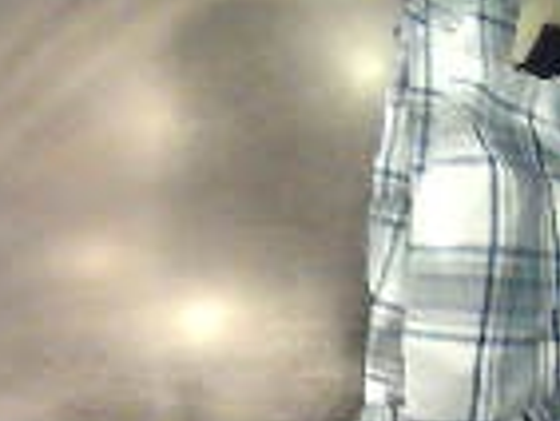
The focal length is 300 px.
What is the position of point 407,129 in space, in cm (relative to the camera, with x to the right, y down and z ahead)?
(5.3, -3.6, 12.6)

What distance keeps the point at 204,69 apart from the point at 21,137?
203 millimetres

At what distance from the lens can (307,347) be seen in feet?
0.43

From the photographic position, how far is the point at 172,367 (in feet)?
0.49

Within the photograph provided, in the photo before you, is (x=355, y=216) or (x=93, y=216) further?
(x=93, y=216)

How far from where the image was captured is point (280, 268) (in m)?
0.14

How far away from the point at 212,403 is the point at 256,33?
0.695 feet

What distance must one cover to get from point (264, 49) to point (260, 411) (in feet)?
0.64

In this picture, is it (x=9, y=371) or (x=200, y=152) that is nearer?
(x=200, y=152)

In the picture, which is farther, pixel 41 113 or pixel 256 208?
pixel 41 113

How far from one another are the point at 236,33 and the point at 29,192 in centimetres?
20.9

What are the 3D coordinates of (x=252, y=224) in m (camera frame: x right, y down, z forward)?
(-0.014, 0.006, 0.149)

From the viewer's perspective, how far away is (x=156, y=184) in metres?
0.17

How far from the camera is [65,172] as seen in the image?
0.20 meters

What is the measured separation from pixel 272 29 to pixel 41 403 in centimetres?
35.6

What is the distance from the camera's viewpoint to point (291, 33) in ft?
0.52

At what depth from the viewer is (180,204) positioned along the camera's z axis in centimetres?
16.2

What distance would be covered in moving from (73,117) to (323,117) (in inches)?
7.33

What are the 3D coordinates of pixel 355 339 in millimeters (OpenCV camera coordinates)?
(36, 58, 127)

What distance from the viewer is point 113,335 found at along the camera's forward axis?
16.6 cm

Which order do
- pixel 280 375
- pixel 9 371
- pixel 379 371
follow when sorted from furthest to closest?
pixel 9 371
pixel 280 375
pixel 379 371

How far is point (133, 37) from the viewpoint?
192mm

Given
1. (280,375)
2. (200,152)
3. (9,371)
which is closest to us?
(280,375)
